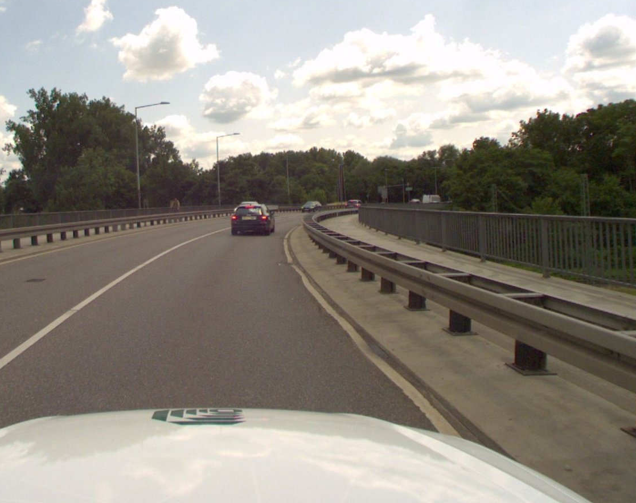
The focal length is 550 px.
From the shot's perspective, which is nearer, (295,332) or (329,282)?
(295,332)

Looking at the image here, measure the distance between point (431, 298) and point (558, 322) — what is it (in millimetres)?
1450

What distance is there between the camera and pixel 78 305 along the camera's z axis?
7.69 m

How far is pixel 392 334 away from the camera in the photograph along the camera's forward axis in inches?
260

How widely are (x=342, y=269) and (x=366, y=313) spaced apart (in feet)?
14.4

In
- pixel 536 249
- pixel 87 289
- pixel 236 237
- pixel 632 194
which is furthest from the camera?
pixel 632 194

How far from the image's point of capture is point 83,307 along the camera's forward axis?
7.45 meters

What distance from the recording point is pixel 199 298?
8.55 m

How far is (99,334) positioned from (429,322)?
379cm

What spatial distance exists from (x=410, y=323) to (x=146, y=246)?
13046 mm

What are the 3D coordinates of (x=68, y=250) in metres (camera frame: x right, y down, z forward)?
(-7.89, 0.05, 16.26)

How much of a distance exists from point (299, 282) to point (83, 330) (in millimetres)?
5055

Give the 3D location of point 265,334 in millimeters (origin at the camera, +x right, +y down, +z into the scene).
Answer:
(-658, 947, 6546)

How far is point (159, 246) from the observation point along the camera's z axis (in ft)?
59.0

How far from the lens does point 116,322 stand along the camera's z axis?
6726mm

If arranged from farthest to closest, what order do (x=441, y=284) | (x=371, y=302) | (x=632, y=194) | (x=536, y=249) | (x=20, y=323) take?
(x=632, y=194)
(x=536, y=249)
(x=371, y=302)
(x=20, y=323)
(x=441, y=284)

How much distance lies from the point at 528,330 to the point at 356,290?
196 inches

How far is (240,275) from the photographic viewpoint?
1160cm

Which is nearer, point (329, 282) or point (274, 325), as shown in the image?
point (274, 325)

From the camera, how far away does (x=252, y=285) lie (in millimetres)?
10452

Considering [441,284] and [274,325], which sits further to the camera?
[274,325]

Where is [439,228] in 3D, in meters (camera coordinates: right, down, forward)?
(2.89, -0.62, 15.12)

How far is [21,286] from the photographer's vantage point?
9.18 m
